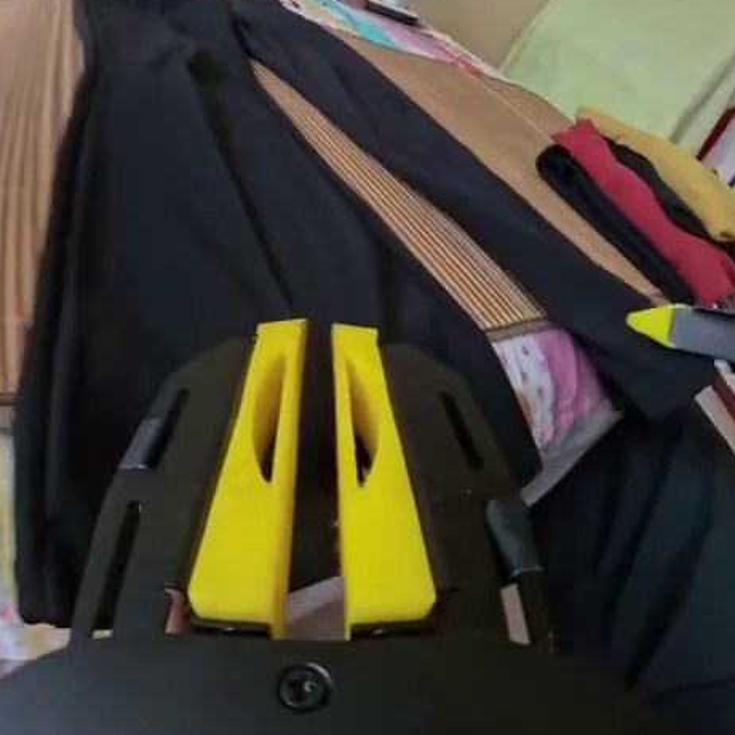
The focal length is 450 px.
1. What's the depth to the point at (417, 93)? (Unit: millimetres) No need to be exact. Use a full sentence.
The camera sees the point at (417, 93) at a depth of 715 mm.
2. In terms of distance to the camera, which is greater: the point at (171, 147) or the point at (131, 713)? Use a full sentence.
Comparing the point at (131, 713) and the point at (171, 147), the more distant object is the point at (171, 147).
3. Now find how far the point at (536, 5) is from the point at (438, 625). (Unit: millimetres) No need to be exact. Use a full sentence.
The actual distance between the point at (438, 625) and the point at (536, 5) is close to 2772 mm.
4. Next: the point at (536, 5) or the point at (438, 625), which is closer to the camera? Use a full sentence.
Depth-wise, of the point at (536, 5) and the point at (438, 625), the nearer is the point at (438, 625).
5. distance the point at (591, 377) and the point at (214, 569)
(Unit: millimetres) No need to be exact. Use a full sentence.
The point at (591, 377) and the point at (214, 569) are 369 mm apart.
